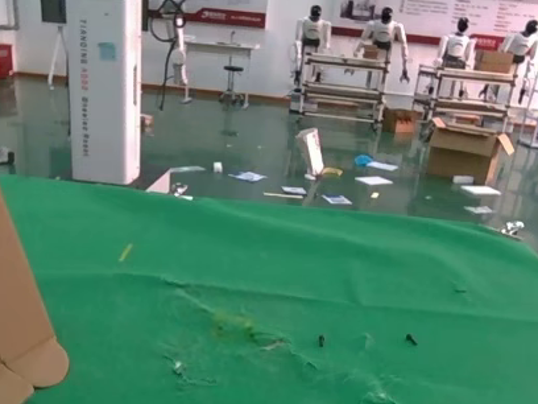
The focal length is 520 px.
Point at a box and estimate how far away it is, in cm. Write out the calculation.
Location: (463, 149)
Endpoints: (430, 146), (496, 159)
Apparent size = √((496 − 430)² + (159 − 146)²) = 67 px
Physical size ≈ 54.3 cm
Depth = focal length × physical size ÷ apparent size = 520 × 54.3 ÷ 67 = 421.4 cm
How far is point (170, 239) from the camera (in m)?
0.677
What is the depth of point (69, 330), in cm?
45.9
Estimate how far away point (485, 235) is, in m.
0.782
